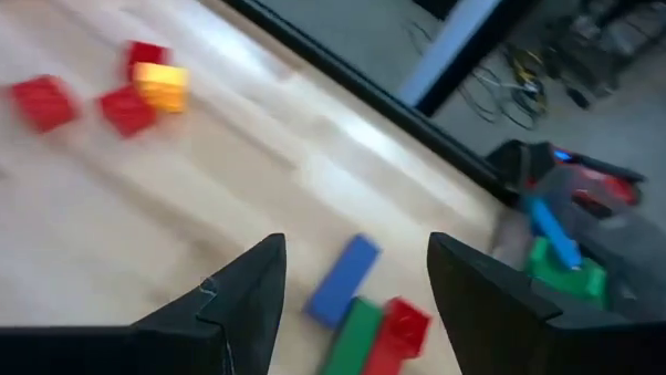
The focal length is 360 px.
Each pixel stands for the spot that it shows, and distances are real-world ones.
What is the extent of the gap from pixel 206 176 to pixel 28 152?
0.395ft

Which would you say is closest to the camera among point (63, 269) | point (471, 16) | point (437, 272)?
point (437, 272)

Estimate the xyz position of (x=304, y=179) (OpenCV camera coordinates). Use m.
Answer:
(-0.025, -0.007, 0.322)

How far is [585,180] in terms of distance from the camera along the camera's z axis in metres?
0.35

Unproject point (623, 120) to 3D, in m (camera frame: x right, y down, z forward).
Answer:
(2.092, -0.486, 2.576)

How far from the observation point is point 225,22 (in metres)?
0.39

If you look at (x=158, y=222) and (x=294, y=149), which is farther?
(x=294, y=149)

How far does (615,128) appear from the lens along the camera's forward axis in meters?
2.46

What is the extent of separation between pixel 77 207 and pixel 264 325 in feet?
0.76

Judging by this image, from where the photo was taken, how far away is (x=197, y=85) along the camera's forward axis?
0.33m

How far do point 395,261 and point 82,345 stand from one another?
0.29m

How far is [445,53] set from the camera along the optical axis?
1.09 meters

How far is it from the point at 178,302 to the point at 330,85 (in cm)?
35.8

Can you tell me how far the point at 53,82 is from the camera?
0.26 metres

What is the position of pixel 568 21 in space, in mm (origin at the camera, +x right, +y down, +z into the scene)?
(1840, -1299, 2802)

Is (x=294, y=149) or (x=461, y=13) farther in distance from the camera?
(x=461, y=13)

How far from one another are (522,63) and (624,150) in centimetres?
87.4

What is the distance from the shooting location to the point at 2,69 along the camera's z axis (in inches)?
10.79

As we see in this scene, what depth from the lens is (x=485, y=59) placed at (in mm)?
1071

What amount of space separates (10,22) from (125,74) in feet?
0.33

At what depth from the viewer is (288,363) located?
241mm

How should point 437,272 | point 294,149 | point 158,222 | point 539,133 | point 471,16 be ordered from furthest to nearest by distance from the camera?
point 539,133 → point 471,16 → point 294,149 → point 158,222 → point 437,272
